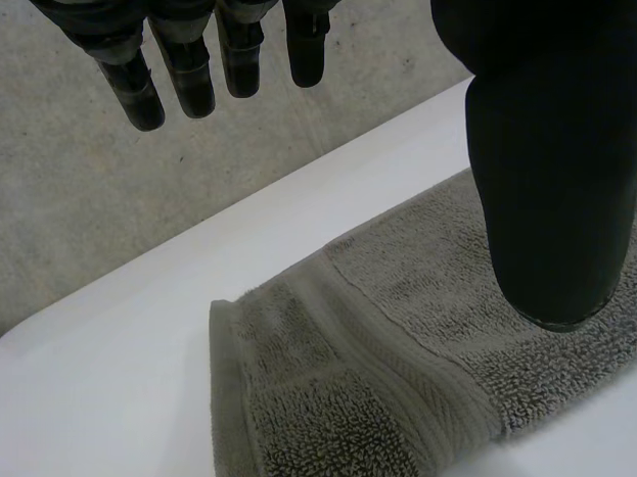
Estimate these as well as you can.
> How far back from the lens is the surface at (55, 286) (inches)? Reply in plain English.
The distance from the camera to the surface at (55, 286) is 23 inches.
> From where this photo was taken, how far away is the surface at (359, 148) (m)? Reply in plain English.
In this image, the depth of the surface at (359, 148) is roughly 0.65 meters.
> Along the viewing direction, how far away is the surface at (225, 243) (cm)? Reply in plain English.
Measured from the camera, the surface at (225, 243) is 54 centimeters away.
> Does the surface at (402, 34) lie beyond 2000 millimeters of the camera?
nope
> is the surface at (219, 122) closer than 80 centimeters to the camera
yep
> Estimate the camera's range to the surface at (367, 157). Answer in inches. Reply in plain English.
Measured from the camera, the surface at (367, 157) is 24 inches away.
